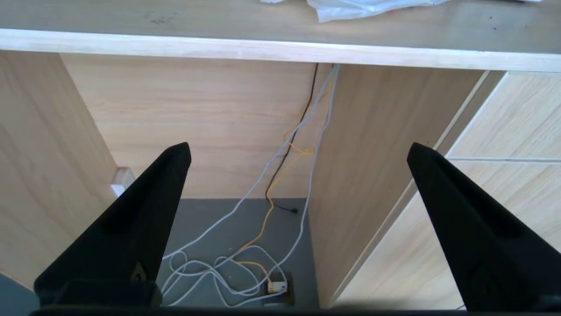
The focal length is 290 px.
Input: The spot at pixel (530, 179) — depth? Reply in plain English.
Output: The spot at pixel (530, 179) sits about 0.470 m away.
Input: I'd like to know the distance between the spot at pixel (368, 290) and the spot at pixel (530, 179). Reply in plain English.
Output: Looks like 0.439 m.
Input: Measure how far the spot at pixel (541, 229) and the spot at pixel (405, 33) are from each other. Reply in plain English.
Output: I'd say 0.646 m.
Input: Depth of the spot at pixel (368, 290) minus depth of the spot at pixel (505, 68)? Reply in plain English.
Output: The spot at pixel (368, 290) is 0.450 m farther back.
